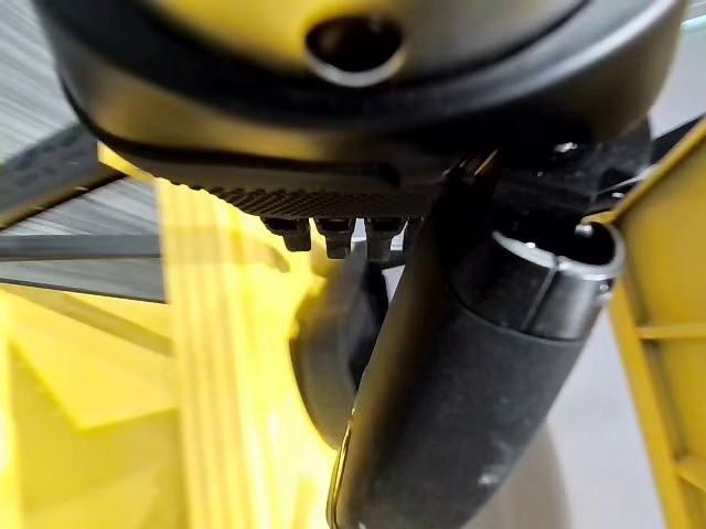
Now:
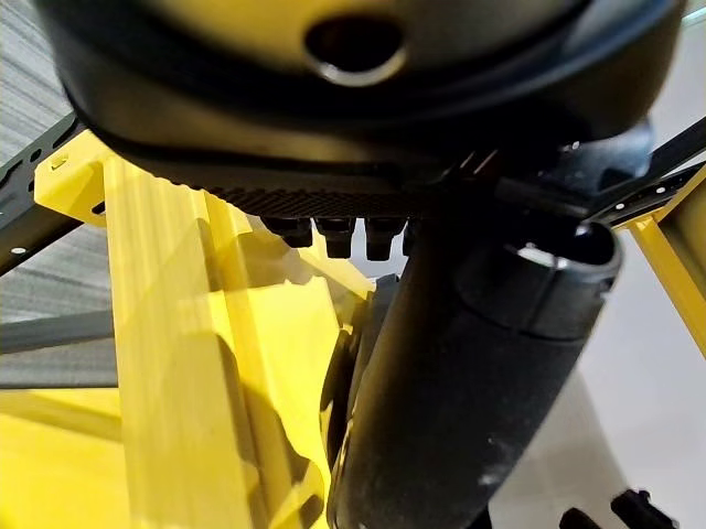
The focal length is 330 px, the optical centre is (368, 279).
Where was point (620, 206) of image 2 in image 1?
hidden
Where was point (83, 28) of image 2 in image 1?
on the gripper
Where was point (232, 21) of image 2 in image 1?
on the gripper
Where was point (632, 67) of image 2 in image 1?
on the gripper
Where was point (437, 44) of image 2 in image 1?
on the gripper
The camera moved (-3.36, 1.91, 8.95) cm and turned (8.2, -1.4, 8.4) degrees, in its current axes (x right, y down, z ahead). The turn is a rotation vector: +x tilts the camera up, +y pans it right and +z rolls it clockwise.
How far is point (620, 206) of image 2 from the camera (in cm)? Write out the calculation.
Same point in image 1: hidden, so can't triangulate
Estimated depth ≈ 44.8 cm
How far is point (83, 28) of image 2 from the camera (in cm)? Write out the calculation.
Same point in image 1: it moves with the camera, so can't triangulate
Estimated depth ≈ 3.9 cm
